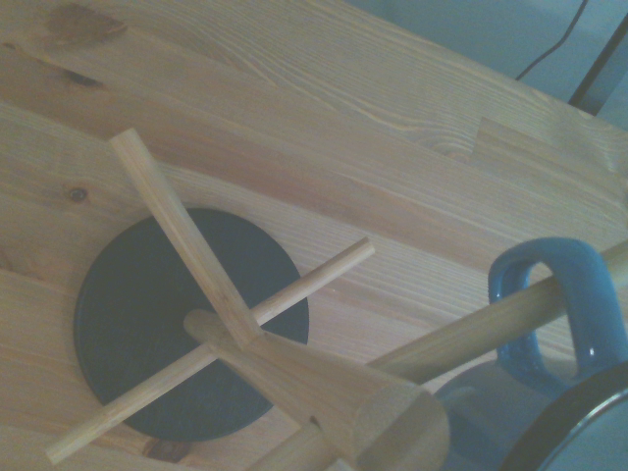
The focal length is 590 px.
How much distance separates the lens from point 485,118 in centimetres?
49.9

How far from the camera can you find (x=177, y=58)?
17.04 inches

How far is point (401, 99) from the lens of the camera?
1.573ft

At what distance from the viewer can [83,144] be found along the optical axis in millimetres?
408

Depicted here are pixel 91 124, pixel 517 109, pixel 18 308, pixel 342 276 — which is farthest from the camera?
pixel 517 109

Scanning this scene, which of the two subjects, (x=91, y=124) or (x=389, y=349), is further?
(x=389, y=349)

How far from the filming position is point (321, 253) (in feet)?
1.473

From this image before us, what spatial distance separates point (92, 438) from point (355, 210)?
26.4 cm

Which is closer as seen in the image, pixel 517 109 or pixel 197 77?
pixel 197 77

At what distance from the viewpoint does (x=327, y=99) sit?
462 millimetres

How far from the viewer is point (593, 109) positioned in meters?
0.599

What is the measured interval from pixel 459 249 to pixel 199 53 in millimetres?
251

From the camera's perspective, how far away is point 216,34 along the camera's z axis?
443mm

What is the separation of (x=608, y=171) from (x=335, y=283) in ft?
0.898

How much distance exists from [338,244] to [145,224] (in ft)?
0.466

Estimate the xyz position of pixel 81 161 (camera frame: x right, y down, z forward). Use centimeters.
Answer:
(-15.7, -5.0, 40.7)

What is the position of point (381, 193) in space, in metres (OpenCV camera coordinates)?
(0.053, -0.033, 0.467)

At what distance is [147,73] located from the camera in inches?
16.76

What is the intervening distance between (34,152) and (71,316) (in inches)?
4.38

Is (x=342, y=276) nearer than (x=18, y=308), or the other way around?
(x=18, y=308)

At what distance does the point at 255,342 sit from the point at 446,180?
12.61 inches

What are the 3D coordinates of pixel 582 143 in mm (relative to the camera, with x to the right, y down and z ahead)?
(235, -80, 525)

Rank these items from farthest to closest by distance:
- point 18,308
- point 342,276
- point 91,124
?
point 342,276
point 91,124
point 18,308
